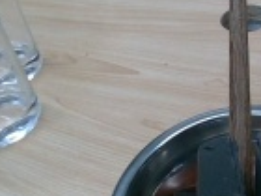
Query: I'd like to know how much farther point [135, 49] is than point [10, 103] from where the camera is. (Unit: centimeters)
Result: around 6.6 cm
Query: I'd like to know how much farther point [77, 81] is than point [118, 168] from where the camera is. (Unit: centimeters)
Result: around 9.4 cm
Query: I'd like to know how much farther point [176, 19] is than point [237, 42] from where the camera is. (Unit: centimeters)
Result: around 30.5 cm
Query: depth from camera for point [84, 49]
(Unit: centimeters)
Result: around 42.1 cm
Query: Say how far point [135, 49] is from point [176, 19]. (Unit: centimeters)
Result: around 5.8 cm
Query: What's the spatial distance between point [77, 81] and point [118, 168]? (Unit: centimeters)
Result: around 12.0 cm
